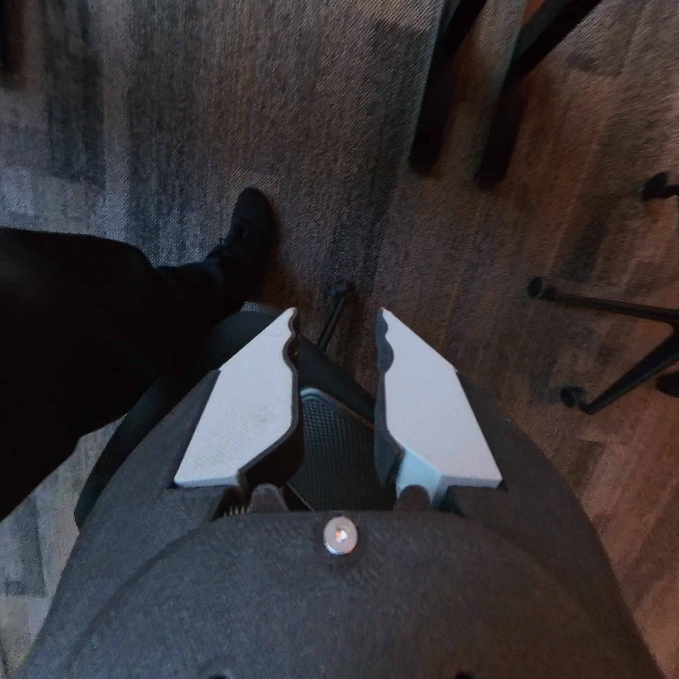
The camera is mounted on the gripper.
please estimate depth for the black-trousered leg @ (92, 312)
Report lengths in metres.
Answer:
0.299
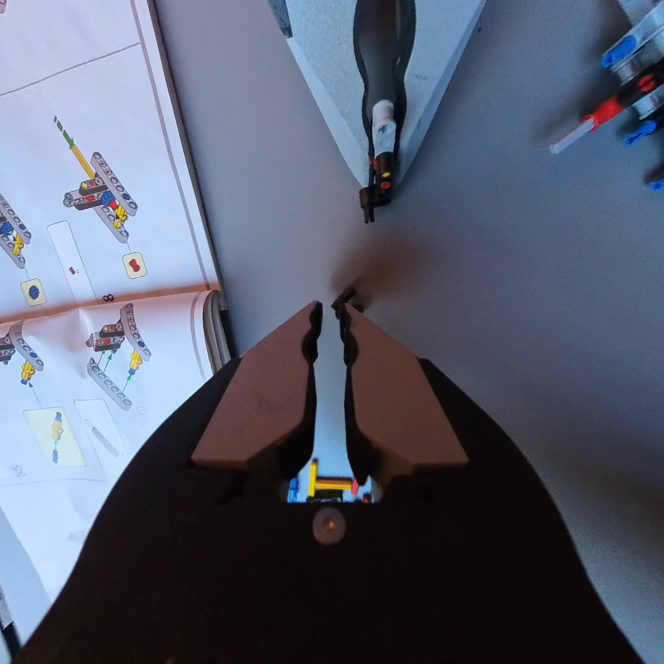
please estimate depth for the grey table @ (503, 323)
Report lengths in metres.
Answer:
0.150
